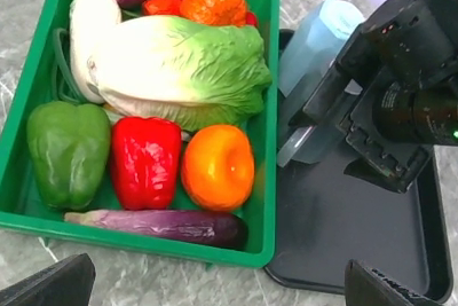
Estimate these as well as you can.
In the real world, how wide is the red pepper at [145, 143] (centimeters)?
6.0 centimeters
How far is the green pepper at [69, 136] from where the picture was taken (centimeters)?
37.7 centimeters
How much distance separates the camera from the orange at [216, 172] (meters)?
0.415 meters
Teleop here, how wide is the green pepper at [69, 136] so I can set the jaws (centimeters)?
6.2 centimeters
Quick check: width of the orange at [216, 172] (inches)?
2.9 inches
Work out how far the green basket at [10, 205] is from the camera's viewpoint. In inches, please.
14.9 inches
